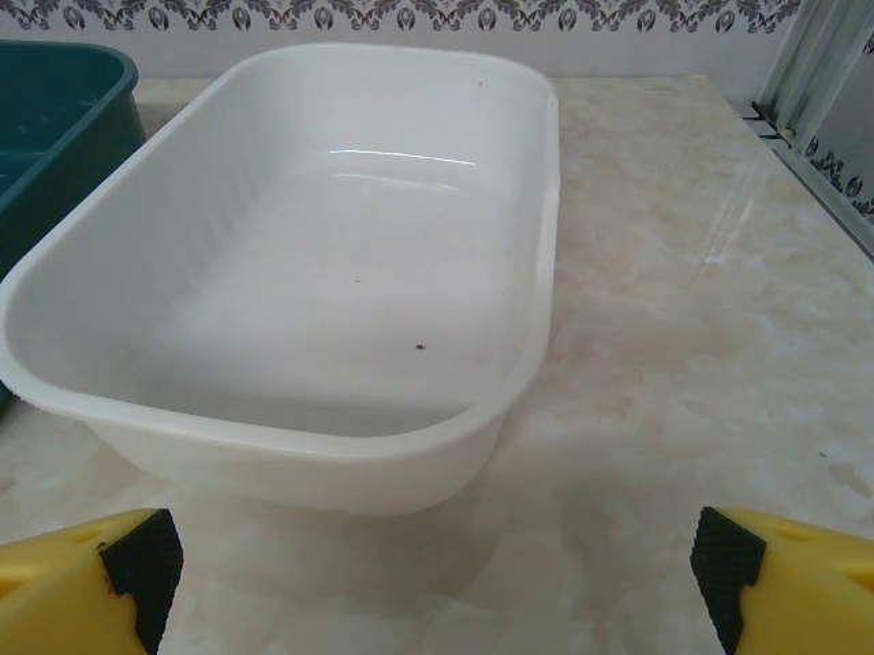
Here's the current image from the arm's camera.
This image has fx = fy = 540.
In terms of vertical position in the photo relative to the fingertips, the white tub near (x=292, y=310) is further up.
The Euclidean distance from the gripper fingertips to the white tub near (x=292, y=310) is 17 centimetres.
